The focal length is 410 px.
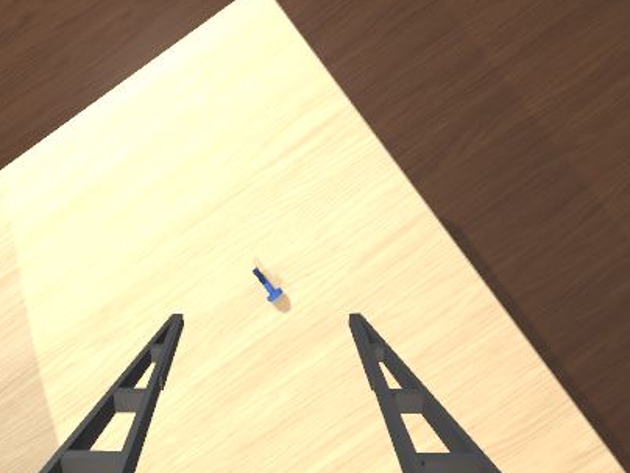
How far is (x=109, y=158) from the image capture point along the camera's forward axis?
1.111 feet

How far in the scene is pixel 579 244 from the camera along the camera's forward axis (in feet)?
3.61

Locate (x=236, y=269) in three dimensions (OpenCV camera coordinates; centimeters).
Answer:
(-7.2, 2.8, 35.6)

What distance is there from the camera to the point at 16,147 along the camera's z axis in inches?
36.99

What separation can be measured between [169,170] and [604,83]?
113.8 centimetres

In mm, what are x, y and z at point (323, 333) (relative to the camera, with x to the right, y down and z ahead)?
(2, 81, 367)

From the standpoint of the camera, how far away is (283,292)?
0.36 meters

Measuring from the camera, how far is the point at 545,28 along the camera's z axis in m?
1.06

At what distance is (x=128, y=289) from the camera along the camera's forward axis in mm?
347

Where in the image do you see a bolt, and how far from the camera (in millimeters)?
(267,286), 350 millimeters

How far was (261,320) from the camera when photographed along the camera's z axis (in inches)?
14.22

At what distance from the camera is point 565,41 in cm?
106.8
